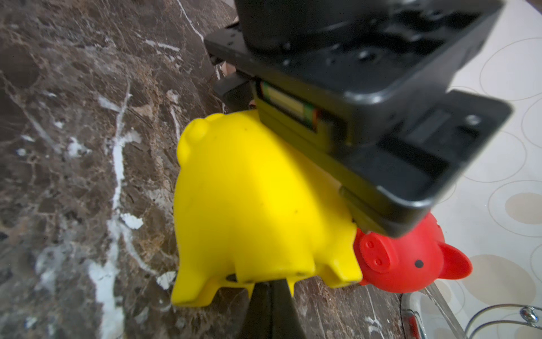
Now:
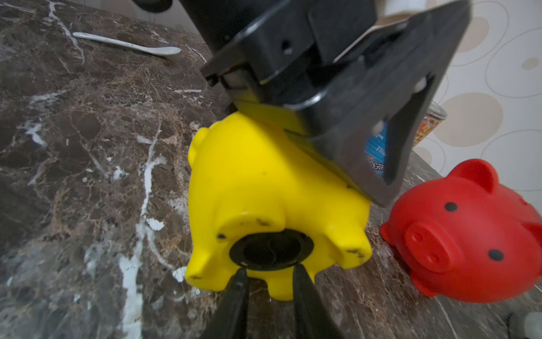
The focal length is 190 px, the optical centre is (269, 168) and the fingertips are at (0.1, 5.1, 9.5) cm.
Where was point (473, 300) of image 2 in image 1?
[392, 290]
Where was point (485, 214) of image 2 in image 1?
[419, 234]
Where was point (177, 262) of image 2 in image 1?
[162, 267]
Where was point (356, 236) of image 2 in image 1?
[356, 269]
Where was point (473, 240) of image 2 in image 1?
[407, 252]
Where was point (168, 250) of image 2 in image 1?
[151, 253]
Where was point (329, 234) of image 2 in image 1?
[333, 266]
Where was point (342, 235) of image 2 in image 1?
[345, 269]
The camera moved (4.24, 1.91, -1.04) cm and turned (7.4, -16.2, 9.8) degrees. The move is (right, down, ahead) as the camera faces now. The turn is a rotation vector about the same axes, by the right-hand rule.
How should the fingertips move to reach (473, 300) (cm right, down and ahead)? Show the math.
In image 1: (392, 290)
Lens distortion: small
With the camera's turn undone = (392, 290) rotated by (-7.4, 16.2, -9.8) degrees = (546, 338)
Disparity in x = 546 - 473 = 73 px
Pixels from centre = 546 - 269 = 277 px
Depth = (focal length * move right - pixels from centre * move ahead) / disparity = (190 * 4.24 - 277 * (-1.04)) / 73 = (805.6 - (-288.08)) / 73 = 1093.68 / 73 = 15.0 cm
Right of the camera ≈ 16.2 cm
Down from the camera ≈ 9.8 cm
Offset = (right, down, depth) - fingertips = (16.2, 9.8, 15.0) - (0.1, 5.1, 9.5) = (16.1, 4.7, 5.5) cm
Is that point where the fingertips would close? no
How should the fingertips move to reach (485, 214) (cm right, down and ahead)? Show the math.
In image 1: (419, 234)
Lens distortion: small
With the camera's turn undone = (419, 234) rotated by (-7.4, 16.2, -9.8) degrees = (568, 249)
Disparity in x = 568 - 485 = 83 px
Pixels from centre = 568 - 269 = 299 px
Depth = (focal length * move right - pixels from centre * move ahead) / disparity = (190 * 4.24 - 299 * (-1.04)) / 83 = (805.6 - (-310.96)) / 83 = 1116.56 / 83 = 13.5 cm
Right of the camera ≈ 15.4 cm
Down from the camera ≈ 3.0 cm
Offset = (right, down, depth) - fingertips = (15.4, 3.0, 13.5) - (0.1, 5.1, 9.5) = (15.3, -2.1, 4.0) cm
Is that point where the fingertips would close? no
